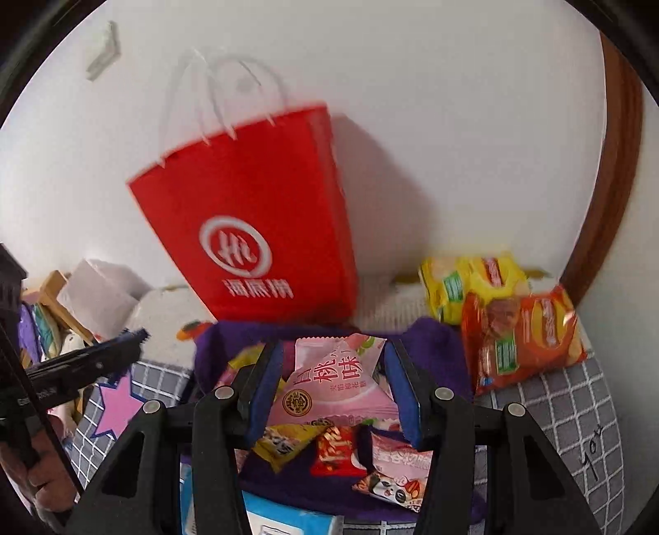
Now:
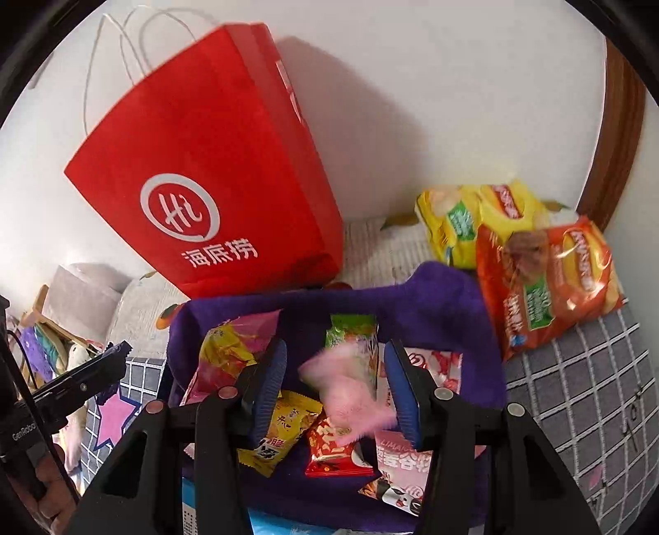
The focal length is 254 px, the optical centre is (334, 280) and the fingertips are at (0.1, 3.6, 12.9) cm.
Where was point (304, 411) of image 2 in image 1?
[318, 419]
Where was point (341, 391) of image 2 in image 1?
[348, 405]
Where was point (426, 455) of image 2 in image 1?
[417, 453]
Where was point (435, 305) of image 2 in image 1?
[426, 349]
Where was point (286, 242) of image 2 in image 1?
[317, 289]
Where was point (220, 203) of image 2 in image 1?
[273, 251]
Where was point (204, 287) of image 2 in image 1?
[234, 312]
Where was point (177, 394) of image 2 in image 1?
[197, 398]
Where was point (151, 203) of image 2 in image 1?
[210, 237]
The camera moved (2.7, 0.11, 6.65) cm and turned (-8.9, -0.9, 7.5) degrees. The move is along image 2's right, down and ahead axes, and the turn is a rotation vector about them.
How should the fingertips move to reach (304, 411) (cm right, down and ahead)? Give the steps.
In image 1: (318, 419)
Lens distortion: too large to triangulate
Depth by eye ≈ 18.0 cm
Right of the camera ≈ -2.3 cm
Down from the camera ≈ 10.3 cm
From the fingertips = (right, down, depth) - fingertips = (-2.3, 10.3, 18.0) - (0.1, 3.6, 12.9) = (-2.4, 6.7, 5.1) cm
Would the fingertips close on that exact spot? no
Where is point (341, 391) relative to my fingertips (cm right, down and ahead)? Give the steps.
In image 1: (348, 405)
Lens distortion: too large to triangulate
Depth by eye ≈ 18.2 cm
Right of the camera ≈ 0.5 cm
Down from the camera ≈ 8.5 cm
From the fingertips = (right, down, depth) - fingertips = (0.5, 8.5, 18.2) - (0.1, 3.6, 12.9) = (0.4, 4.9, 5.3) cm
Would the fingertips close on that exact spot? no
